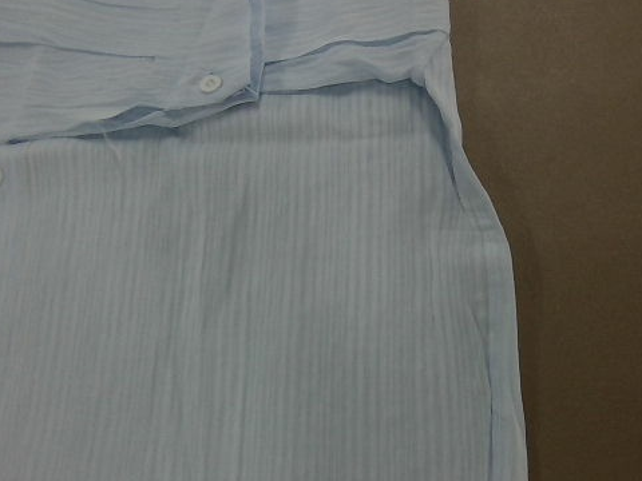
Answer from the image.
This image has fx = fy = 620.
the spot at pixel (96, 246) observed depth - 0.342 meters.
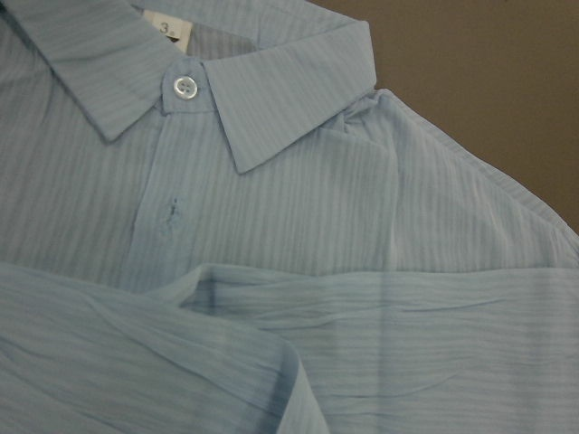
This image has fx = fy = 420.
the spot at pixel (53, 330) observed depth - 0.165 meters.
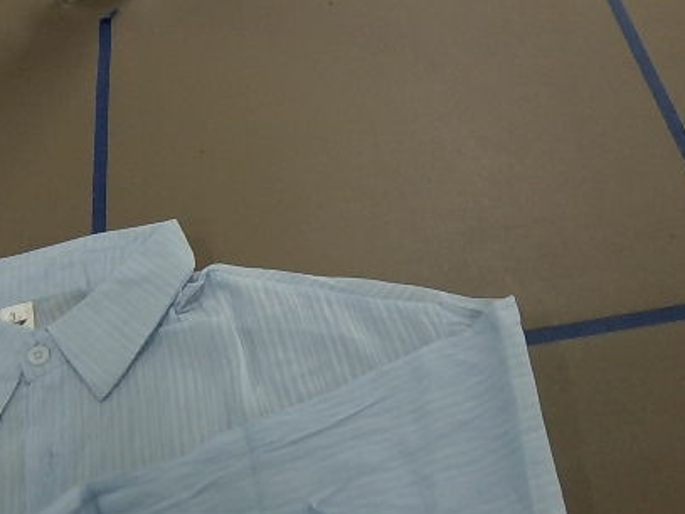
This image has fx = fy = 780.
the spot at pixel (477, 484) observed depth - 0.405 meters.
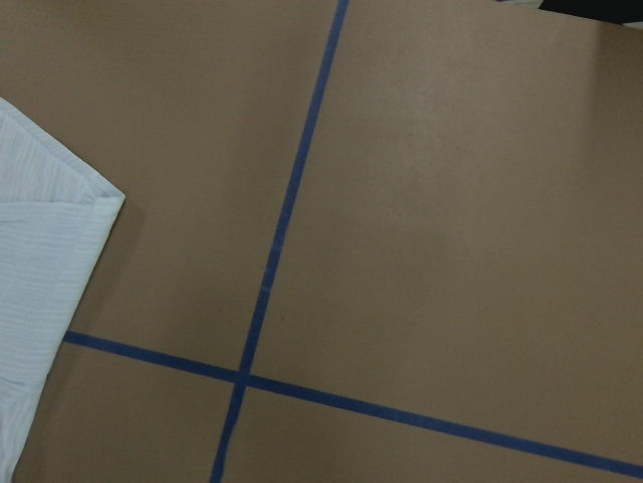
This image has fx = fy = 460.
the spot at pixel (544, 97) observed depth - 0.436 meters.
